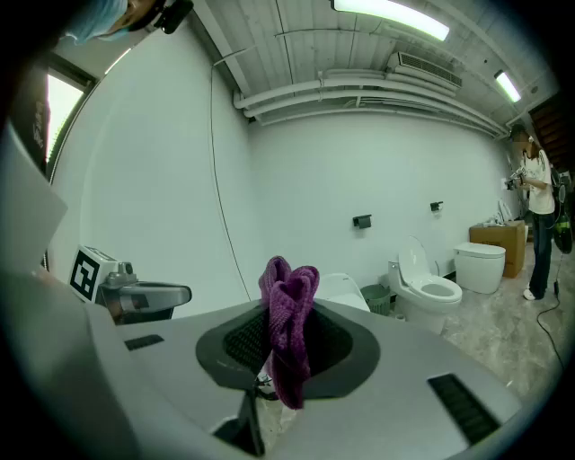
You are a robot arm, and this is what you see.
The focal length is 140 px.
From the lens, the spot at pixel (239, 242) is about 1.03 m away.
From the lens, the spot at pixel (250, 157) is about 1.56 m away.
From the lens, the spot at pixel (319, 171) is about 1.47 m away.
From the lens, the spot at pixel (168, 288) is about 0.15 m away.
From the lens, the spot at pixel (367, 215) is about 1.30 m away.
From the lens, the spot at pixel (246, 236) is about 1.18 m away.
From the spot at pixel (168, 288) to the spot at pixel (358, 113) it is 2.35 m.
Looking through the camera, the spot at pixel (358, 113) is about 1.38 m away.
